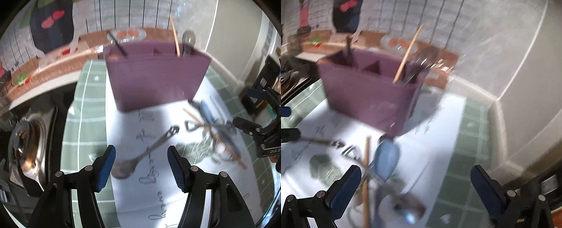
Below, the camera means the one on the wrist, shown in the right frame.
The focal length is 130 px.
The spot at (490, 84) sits 30.0 centimeters from the camera.
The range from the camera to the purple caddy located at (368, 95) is 17.0 centimeters.
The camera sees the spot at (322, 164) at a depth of 14.6 centimeters.
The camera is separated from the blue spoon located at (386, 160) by 17.2 centimeters.
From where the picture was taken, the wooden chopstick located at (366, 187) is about 14.7 centimeters away.
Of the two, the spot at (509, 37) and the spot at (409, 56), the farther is the spot at (409, 56).
